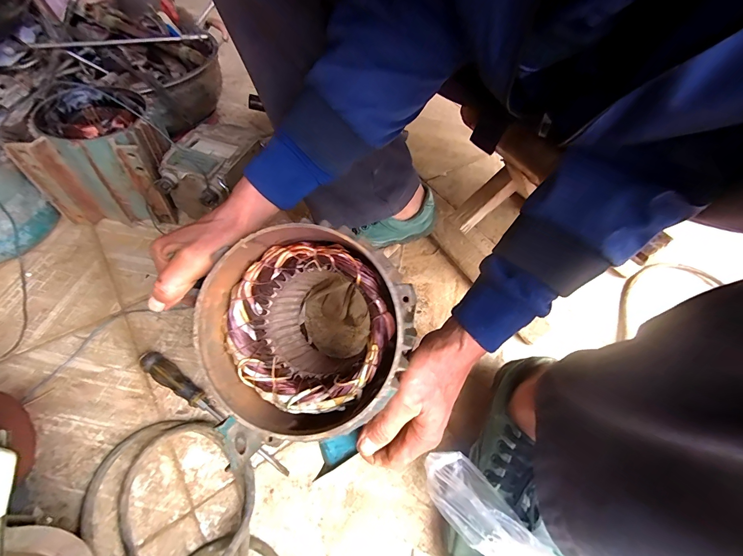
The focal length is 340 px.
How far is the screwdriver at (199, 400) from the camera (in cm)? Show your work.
Edge pixels: (139, 358), (289, 471)
True size across the line of sight ≈ 23.6 cm
Size in pixels = √((289 − 139)² + (471 − 358)²) = 188 px
Depth = focal length × true size ÷ size in pixels = 340 × 23.6 ÷ 188 = 42.7 cm
